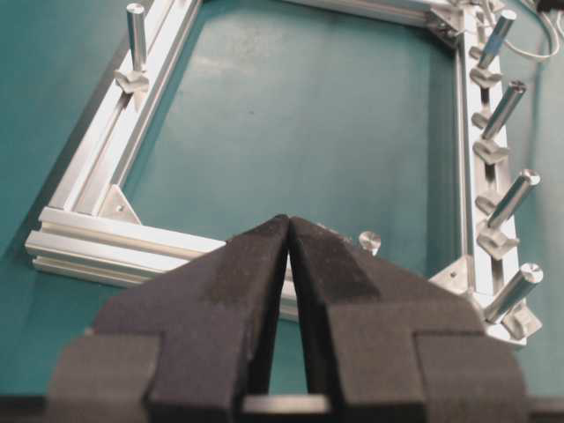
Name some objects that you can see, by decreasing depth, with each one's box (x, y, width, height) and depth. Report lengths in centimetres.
white cable: [481, 0, 83, 62], 57.9 cm
metal rod: [478, 10, 38, 59], 44.0 cm
metal rod: [126, 3, 21, 68], 39.2 cm
metal rod: [482, 80, 44, 59], 38.8 cm
aluminum frame: [26, 0, 514, 345], 34.9 cm
metal rod: [487, 169, 54, 60], 33.8 cm
metal rod: [359, 231, 23, 25], 30.0 cm
metal rod: [484, 263, 60, 60], 29.8 cm

